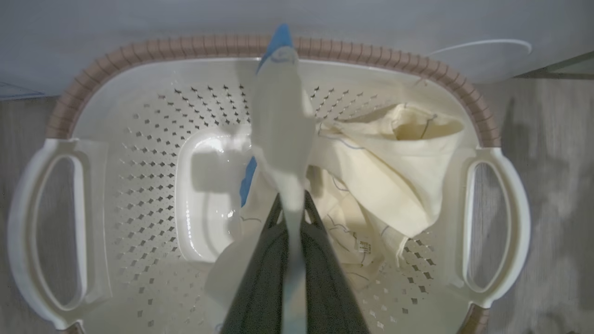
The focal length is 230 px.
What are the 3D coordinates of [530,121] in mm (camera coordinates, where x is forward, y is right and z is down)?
(365, 393, -69)

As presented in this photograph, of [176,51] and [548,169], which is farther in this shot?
[548,169]

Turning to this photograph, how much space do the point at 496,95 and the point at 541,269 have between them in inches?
12.33

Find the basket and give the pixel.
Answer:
[371, 49]

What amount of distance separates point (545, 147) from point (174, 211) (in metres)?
0.587

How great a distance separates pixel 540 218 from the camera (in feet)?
1.214

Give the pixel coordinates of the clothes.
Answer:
[398, 162]

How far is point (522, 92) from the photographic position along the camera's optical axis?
0.363m

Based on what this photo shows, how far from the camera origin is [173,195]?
26.5 cm

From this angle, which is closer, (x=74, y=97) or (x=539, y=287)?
(x=74, y=97)

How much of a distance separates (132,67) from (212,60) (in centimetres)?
4.9

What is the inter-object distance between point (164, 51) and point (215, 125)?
0.117m

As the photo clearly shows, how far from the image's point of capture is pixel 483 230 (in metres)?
0.351

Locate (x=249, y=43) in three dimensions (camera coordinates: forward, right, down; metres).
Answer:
(0.136, -0.028, -0.071)

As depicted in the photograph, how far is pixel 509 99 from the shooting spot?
356 mm

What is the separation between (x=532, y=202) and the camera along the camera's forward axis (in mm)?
367

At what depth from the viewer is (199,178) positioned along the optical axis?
276 millimetres

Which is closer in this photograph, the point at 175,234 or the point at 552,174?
the point at 175,234

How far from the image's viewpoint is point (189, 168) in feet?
0.896
